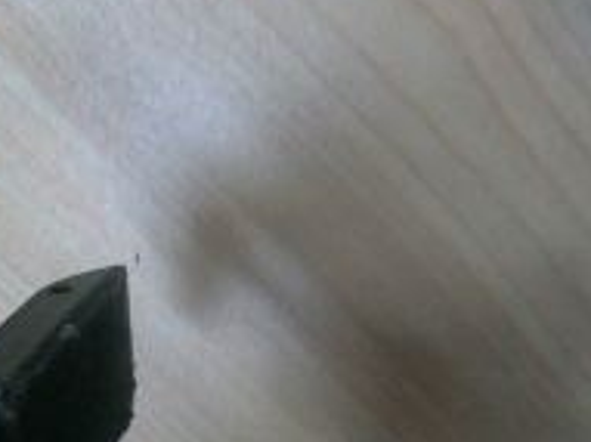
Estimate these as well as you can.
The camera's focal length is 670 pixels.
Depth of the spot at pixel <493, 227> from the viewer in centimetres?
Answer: 11.3 centimetres
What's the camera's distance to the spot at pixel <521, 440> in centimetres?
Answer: 12.2 centimetres
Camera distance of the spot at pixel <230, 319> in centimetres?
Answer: 12.4 centimetres
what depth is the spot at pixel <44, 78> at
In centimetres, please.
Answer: 11.7 centimetres
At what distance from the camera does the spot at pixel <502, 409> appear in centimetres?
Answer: 12.1 centimetres
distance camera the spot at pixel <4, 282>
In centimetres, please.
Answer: 12.8 centimetres
